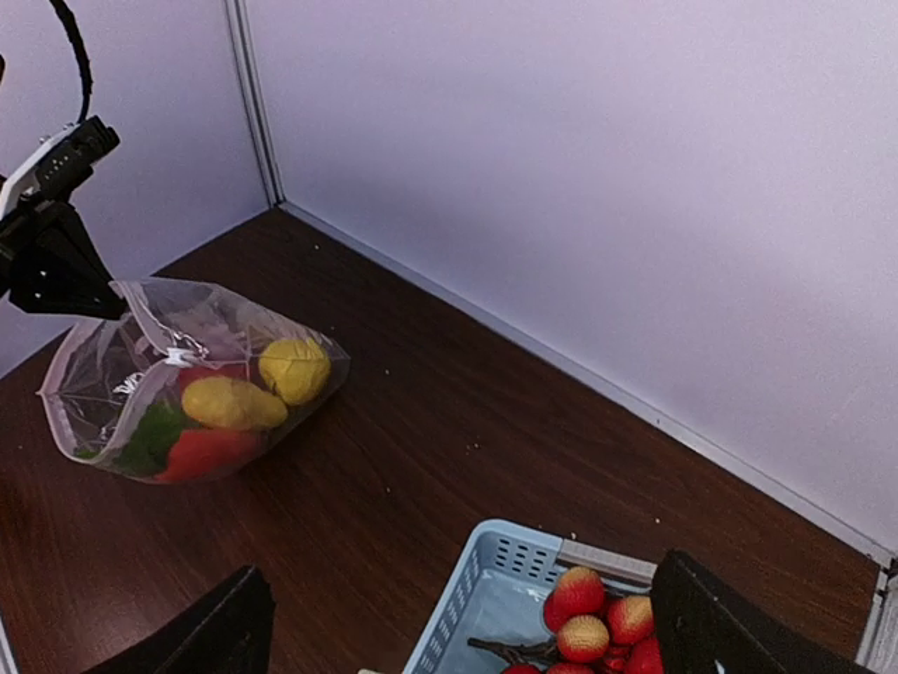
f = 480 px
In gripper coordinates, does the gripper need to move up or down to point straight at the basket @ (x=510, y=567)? down
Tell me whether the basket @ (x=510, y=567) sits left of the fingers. No.
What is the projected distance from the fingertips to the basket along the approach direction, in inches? 7.5
